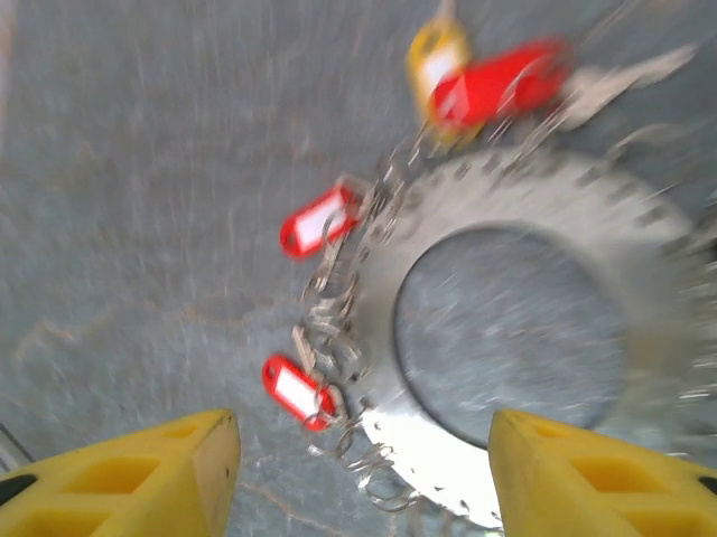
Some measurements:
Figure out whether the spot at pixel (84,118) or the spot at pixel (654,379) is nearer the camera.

The spot at pixel (654,379).

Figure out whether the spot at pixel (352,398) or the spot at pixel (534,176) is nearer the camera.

The spot at pixel (534,176).

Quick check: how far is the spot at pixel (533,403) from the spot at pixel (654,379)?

Approximately 0.039 m.

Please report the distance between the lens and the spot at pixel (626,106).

Approximately 0.145 m.

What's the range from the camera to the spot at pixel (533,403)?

Approximately 0.159 m.

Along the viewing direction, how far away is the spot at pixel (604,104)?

Approximately 0.148 m.

